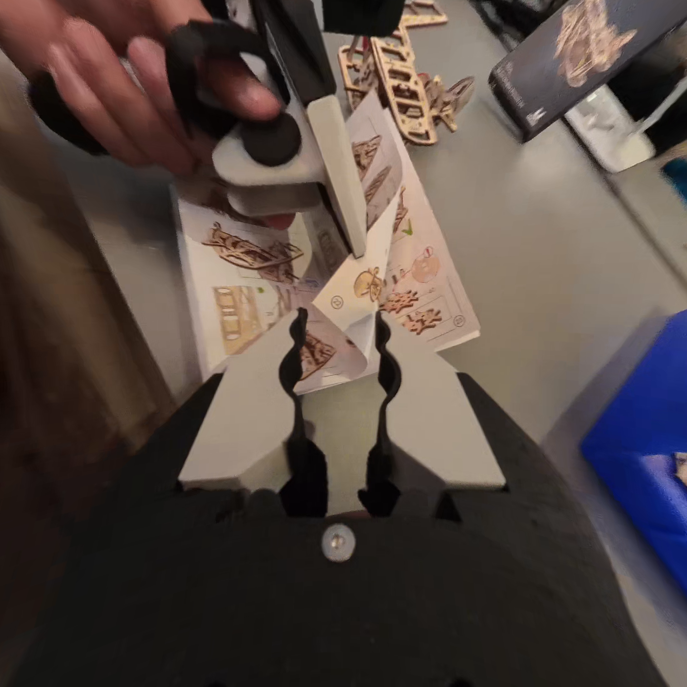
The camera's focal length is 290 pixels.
The z-distance from the camera to the spot at (165, 63) is 11.2 cm.
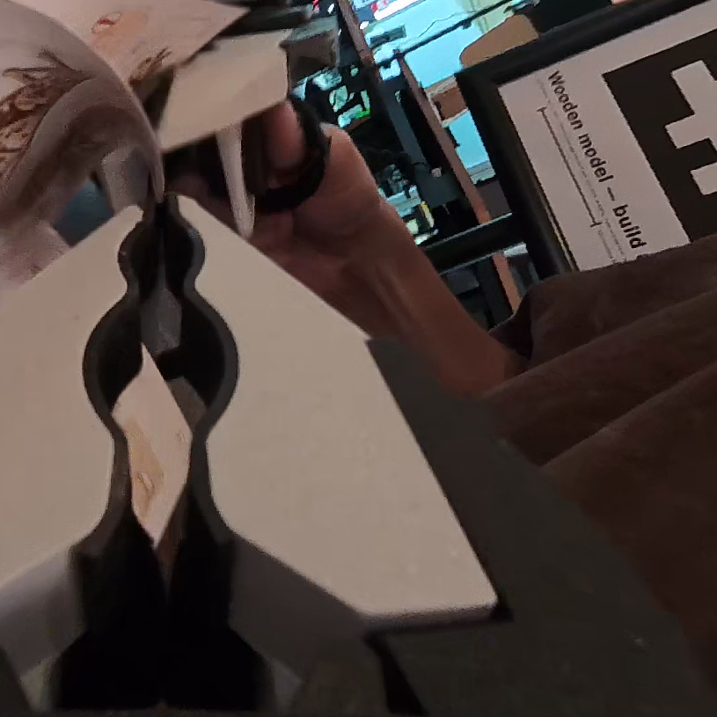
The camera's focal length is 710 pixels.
The z-distance from the camera to the spot at (382, 448) is 8.6 cm.
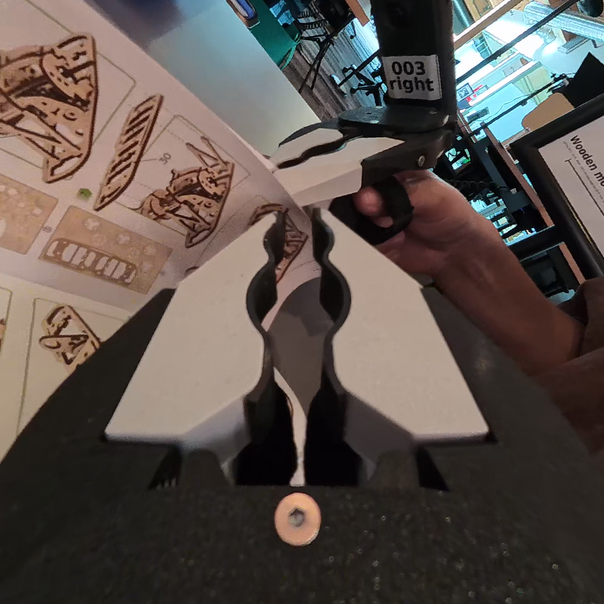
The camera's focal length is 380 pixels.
The z-distance from the camera to the spot at (232, 371) is 7.7 cm.
